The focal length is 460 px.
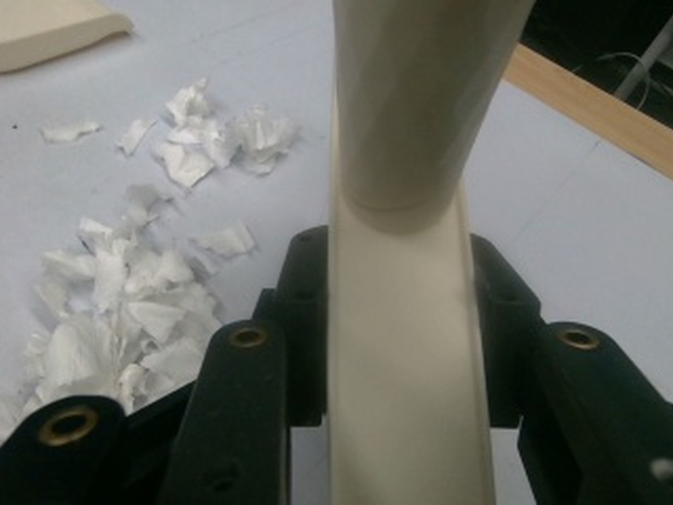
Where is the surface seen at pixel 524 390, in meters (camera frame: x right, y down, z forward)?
(0.031, 0.023, 0.075)

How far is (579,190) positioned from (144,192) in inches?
9.71

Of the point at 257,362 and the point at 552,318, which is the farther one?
the point at 552,318

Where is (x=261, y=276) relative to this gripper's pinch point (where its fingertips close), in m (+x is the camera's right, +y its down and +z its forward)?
(-0.046, 0.004, 0.097)

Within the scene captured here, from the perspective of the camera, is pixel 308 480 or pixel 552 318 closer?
pixel 308 480

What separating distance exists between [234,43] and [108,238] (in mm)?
173

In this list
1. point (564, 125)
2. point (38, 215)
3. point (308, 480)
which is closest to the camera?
point (308, 480)

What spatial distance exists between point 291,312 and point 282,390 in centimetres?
2.1

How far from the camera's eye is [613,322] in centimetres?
22.1

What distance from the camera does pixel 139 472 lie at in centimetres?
6.2

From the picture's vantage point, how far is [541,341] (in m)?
0.070

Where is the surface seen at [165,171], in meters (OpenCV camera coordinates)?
(-0.088, -0.042, 0.237)

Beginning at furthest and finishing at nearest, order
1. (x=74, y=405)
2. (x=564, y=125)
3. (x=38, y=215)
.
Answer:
(x=564, y=125), (x=38, y=215), (x=74, y=405)

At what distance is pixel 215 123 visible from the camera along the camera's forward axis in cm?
26.3

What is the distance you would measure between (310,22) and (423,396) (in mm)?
330

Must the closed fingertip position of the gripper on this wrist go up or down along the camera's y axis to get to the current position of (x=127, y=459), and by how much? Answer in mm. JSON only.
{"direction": "down", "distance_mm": 21}

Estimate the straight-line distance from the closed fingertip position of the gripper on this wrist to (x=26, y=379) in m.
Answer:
0.145

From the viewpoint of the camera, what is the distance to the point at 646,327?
0.728 ft

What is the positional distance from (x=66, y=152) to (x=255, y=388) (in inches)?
8.88

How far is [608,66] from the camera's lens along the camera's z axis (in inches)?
56.22

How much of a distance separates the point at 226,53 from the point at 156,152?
0.330 feet

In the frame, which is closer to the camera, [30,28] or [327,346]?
[327,346]

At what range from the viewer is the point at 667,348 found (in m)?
0.217

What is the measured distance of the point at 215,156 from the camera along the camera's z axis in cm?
24.7

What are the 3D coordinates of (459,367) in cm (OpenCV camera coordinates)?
(2.1, 2.0, 7.8)

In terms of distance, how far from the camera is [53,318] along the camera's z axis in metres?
0.185

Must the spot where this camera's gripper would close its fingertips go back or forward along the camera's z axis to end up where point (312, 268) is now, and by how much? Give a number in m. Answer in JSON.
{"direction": "back", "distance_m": 0.021}
